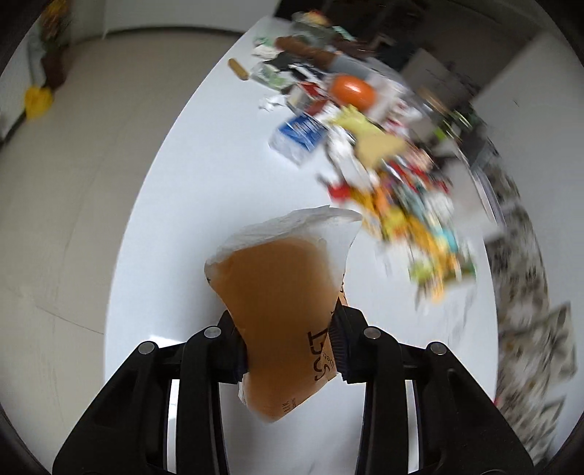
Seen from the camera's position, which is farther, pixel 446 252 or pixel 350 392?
pixel 446 252

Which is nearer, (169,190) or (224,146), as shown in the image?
(169,190)

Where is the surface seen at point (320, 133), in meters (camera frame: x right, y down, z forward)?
(0.039, -0.151, 0.302)

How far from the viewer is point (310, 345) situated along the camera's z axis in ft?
0.298

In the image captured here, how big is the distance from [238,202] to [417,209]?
10.11 inches

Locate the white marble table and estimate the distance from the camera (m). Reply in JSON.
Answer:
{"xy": [189, 190], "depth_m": 0.231}

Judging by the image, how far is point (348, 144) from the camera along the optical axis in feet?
1.034

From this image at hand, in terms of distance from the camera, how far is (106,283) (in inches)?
27.39

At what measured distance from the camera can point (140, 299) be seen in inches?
6.66

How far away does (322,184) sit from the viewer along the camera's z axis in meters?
0.307

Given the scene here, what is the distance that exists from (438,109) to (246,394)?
598 mm

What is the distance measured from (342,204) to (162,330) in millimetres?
261

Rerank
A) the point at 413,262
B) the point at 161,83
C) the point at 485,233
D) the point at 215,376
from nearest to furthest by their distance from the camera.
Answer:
the point at 215,376 → the point at 413,262 → the point at 485,233 → the point at 161,83

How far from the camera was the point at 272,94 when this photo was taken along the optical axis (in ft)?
1.176

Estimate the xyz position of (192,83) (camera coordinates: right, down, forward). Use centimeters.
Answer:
(-78.0, -118.6, 129.8)

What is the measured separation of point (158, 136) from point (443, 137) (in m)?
1.357

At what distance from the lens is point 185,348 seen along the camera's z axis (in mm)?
68

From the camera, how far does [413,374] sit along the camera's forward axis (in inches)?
2.47
